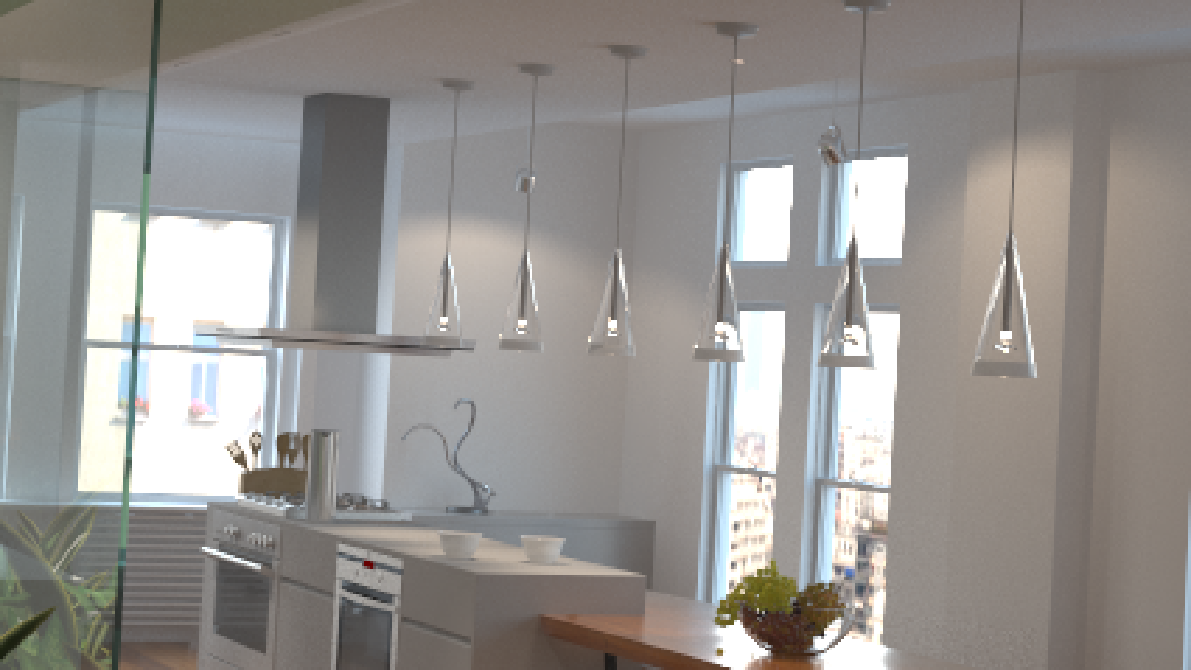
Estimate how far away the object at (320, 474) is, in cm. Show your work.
Endpoints: (324, 428), (320, 521)
Real span ≈ 36.3 cm
Apparent span = √((324 − 320)² + (521 − 428)²) = 93 px
Focal length ≈ 2490 px
Depth = focal length × real span / apparent span = 2490 × 36.3 / 93 = 971.9 cm
